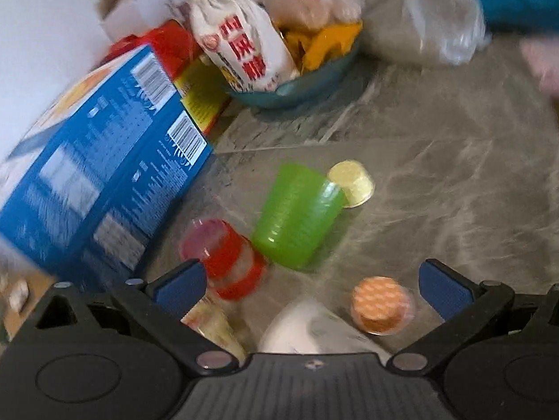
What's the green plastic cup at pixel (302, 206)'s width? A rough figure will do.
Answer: 7cm
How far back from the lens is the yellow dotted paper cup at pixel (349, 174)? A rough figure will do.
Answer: 35cm
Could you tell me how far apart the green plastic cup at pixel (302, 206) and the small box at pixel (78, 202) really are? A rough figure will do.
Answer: 26cm
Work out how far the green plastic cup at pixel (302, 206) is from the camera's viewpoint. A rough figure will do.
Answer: 30cm
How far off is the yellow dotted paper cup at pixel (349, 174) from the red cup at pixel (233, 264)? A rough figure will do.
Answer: 15cm
